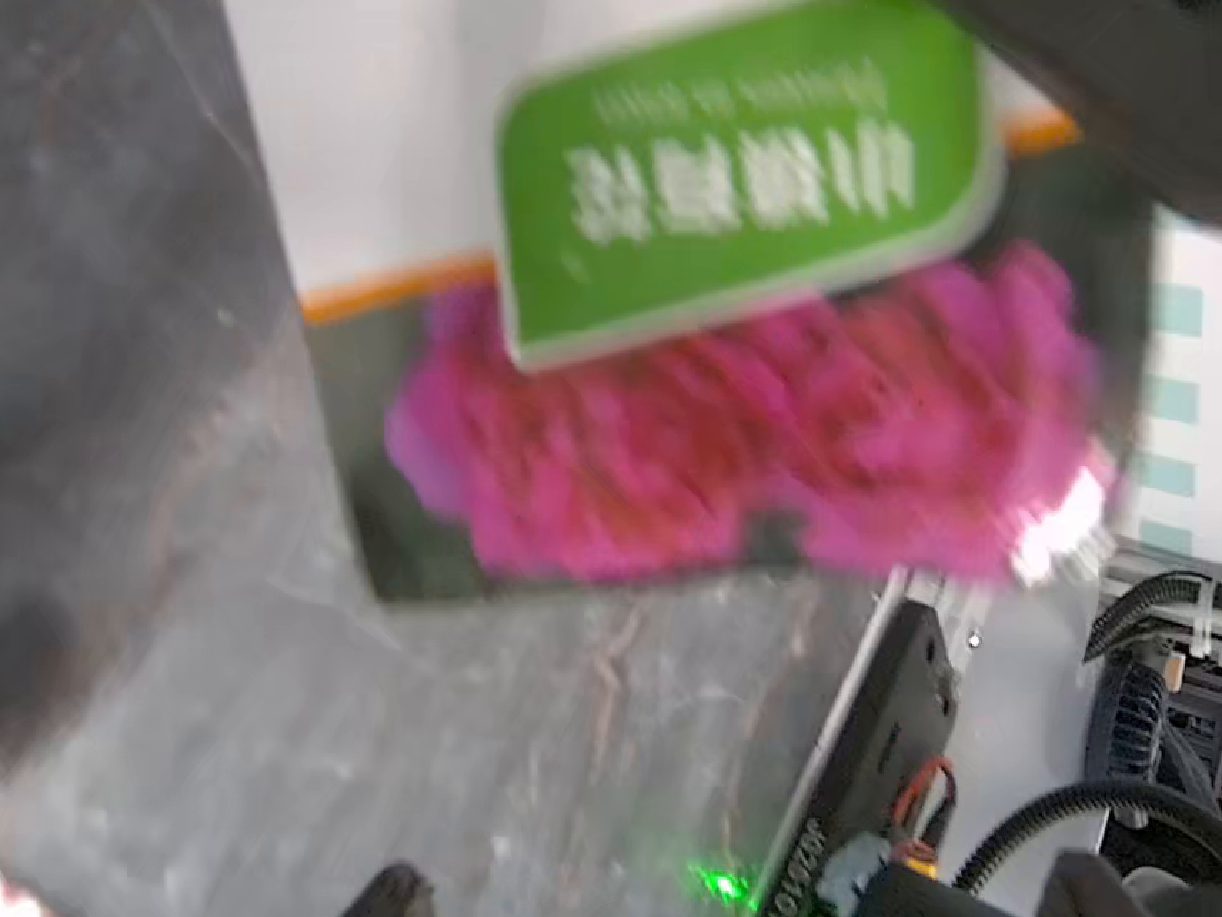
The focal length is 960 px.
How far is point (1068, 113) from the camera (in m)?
0.096
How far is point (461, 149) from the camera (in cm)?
10.7
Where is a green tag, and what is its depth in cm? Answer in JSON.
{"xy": [773, 154], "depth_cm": 10.6}
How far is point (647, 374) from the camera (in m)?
0.112
